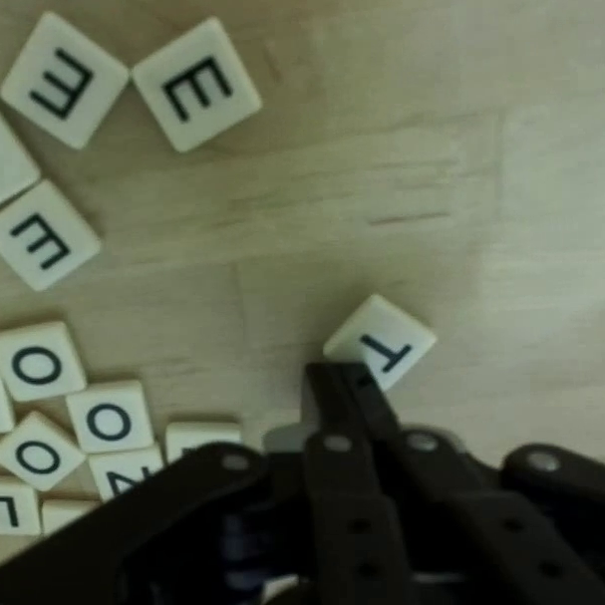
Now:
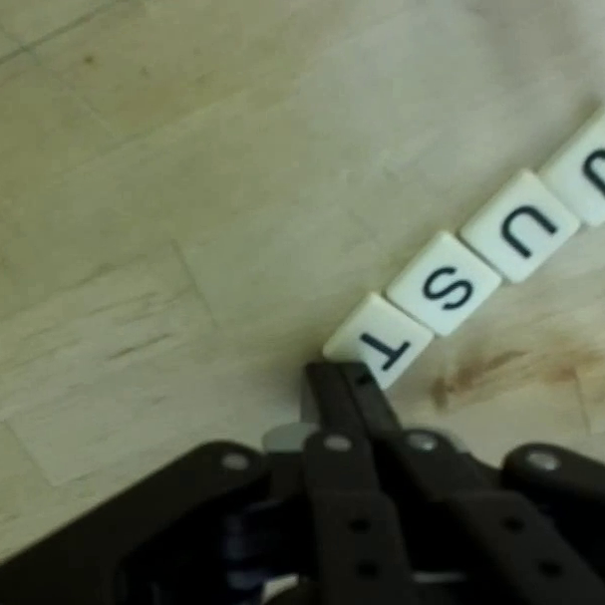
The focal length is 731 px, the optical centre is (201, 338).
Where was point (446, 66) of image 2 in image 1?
out of view
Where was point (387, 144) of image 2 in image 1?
out of view
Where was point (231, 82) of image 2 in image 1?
out of view
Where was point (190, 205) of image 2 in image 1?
[537, 73]
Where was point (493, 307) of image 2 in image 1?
out of view
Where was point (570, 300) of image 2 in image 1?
out of view
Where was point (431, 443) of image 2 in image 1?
on the gripper
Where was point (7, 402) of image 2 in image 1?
[246, 243]
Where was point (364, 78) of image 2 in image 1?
out of view
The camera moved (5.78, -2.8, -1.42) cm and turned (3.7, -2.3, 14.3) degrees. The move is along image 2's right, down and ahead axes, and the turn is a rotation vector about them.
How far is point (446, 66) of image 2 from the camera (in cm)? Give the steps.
Match in image 1: out of view, so can't triangulate
Depth ≈ 14.2 cm
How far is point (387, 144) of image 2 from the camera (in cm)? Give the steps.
Match in image 1: out of view, so can't triangulate
Depth ≈ 14.9 cm
